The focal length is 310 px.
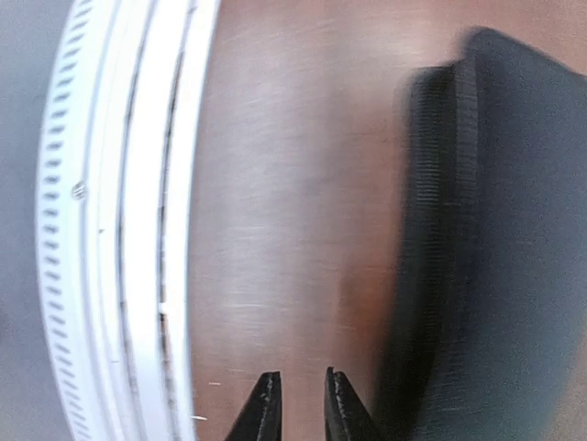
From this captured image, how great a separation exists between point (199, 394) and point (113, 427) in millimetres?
102

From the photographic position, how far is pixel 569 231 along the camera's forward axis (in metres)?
0.117

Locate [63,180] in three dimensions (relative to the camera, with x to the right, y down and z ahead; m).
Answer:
(-0.153, -0.025, 0.162)

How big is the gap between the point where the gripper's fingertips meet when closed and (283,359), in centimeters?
6.1

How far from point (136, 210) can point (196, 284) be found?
5.3cm

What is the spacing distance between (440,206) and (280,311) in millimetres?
91

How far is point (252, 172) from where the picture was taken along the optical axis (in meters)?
0.146

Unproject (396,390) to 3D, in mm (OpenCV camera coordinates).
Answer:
(52, 90, 141)

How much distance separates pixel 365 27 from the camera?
0.437 feet

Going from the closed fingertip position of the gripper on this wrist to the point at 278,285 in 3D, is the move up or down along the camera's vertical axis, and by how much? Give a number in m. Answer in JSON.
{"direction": "up", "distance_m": 0.023}

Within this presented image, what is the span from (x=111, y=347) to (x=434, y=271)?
0.197 m

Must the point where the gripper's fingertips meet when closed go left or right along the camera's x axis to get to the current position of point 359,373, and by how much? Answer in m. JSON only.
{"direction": "right", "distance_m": 0.030}

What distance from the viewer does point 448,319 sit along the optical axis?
13.4 centimetres

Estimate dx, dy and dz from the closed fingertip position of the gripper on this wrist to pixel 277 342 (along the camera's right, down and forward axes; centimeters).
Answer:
(-1.2, 0.8, 5.7)

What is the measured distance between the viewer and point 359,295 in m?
0.142

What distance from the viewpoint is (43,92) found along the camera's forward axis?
6.38 inches

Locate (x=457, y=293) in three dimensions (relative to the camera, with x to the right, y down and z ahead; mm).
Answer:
(76, 36, 132)

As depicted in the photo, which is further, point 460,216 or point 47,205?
point 47,205

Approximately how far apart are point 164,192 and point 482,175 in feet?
0.520

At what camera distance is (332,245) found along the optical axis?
5.60 inches

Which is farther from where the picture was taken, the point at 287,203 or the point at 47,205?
the point at 47,205

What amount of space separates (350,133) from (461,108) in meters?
0.056

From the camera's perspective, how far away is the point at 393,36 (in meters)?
0.131

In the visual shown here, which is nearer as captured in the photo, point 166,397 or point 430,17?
point 430,17

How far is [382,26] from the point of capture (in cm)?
13.2
